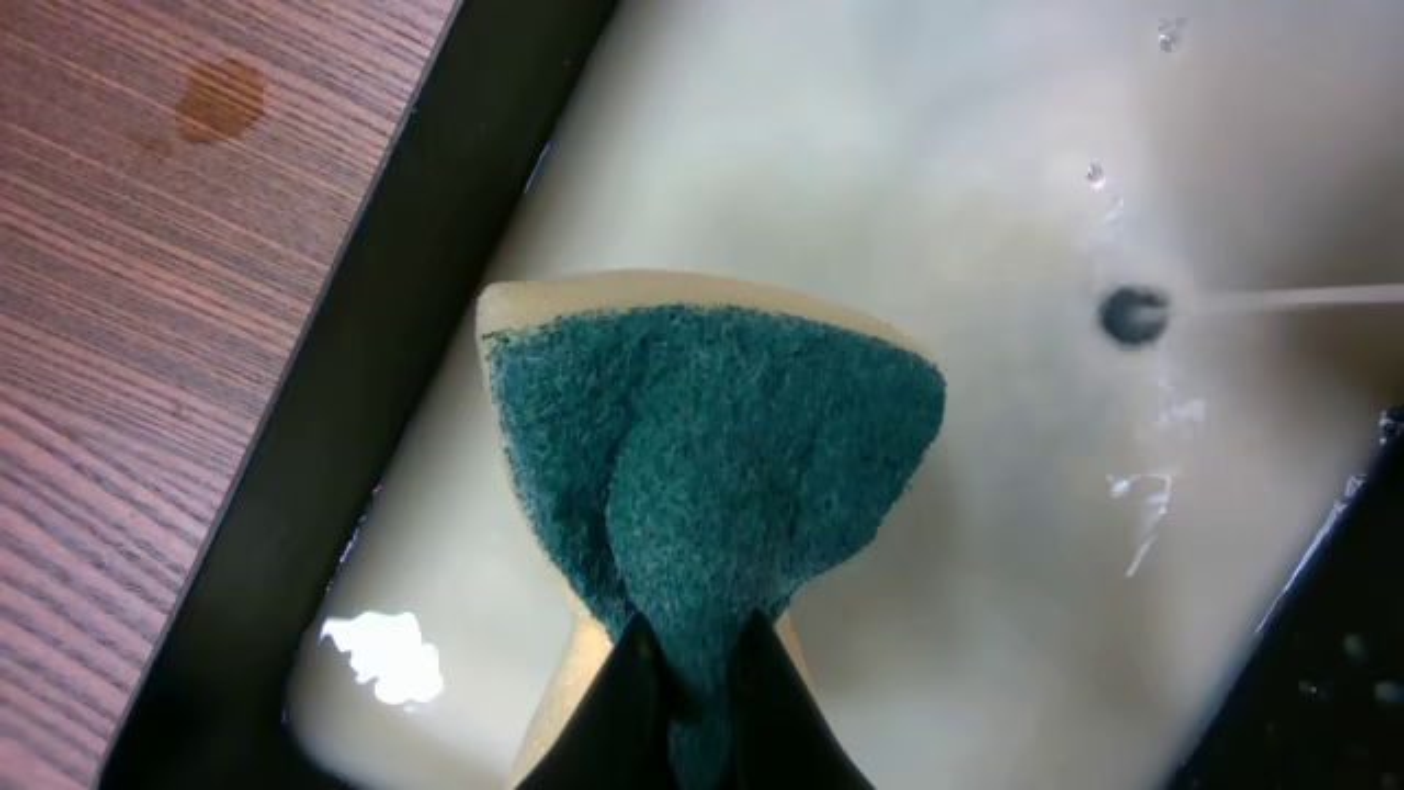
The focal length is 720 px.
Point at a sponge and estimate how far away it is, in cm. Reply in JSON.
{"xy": [718, 420], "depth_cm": 8.9}
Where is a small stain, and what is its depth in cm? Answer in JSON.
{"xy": [222, 102], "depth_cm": 14.3}
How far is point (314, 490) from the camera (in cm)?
12.5
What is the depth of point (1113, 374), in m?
0.138
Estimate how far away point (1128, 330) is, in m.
0.137
